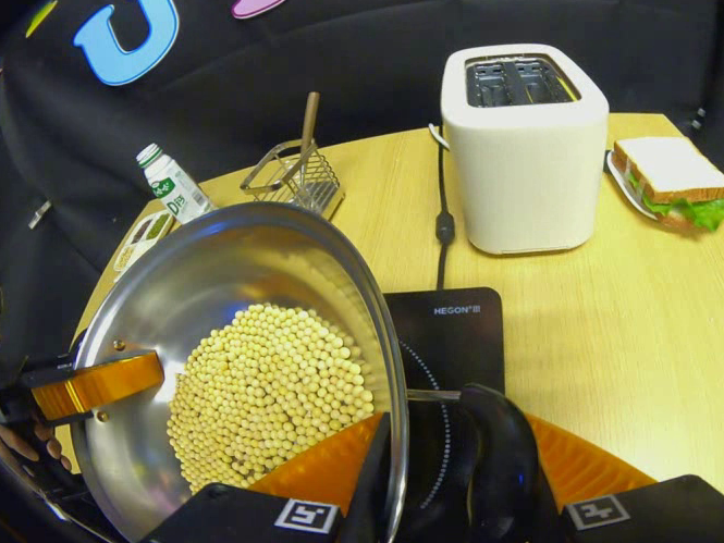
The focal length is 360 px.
Query: The spot at (599, 514) and the black induction cooktop at (451, 333): which of them is farther from the lens?
Result: the black induction cooktop at (451, 333)
Query: Are the camera and the white toaster at (524, 155) separated by more than 50 cm?
Result: no
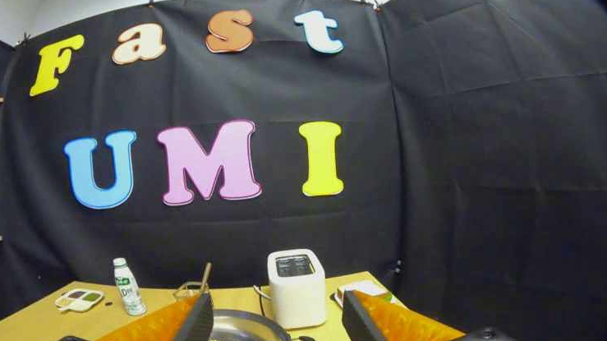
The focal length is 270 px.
Query: The spot at (124, 307) and the spot at (142, 211): which of them is farther from the lens?
Result: the spot at (142, 211)
Query: Are the camera and the white toaster at (296, 287) separated by more than 96 cm?
Result: no
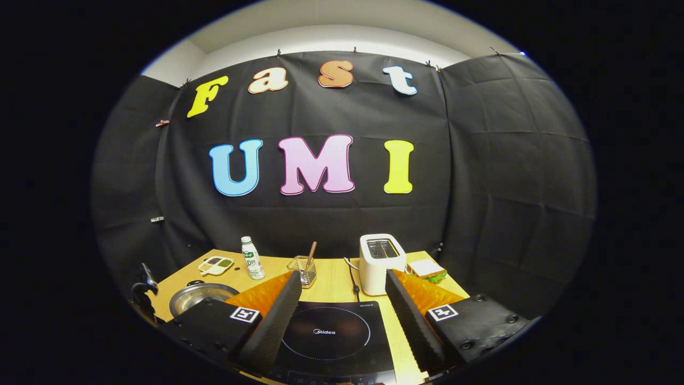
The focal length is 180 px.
Query: The toaster at (380, 255) and the spot at (374, 172): which of them is farther from the lens?
Result: the spot at (374, 172)
Query: Are the camera and the spot at (442, 81) separated by more than 190 cm?
Result: no
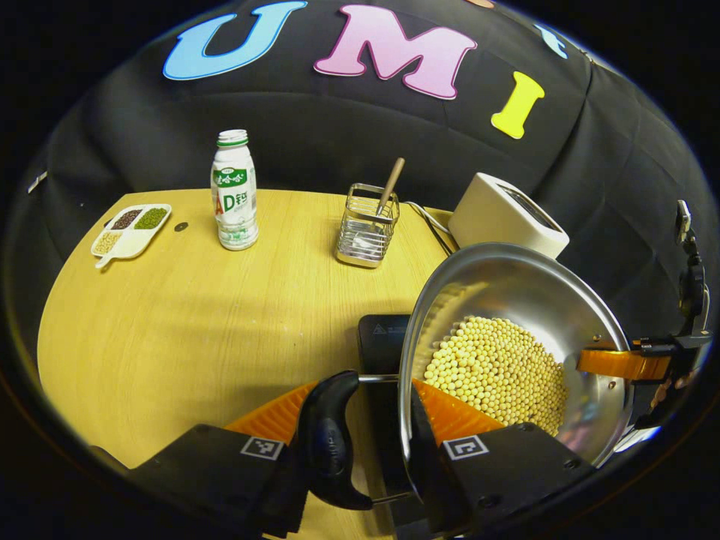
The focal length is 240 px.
Query: The wooden stick at (391, 184) and the steel pot at (522, 299): which of them is farther from the lens?
Result: the wooden stick
Query: Are the camera and the milk bottle at (235, 201) separated by more than 20 cm?
Result: yes
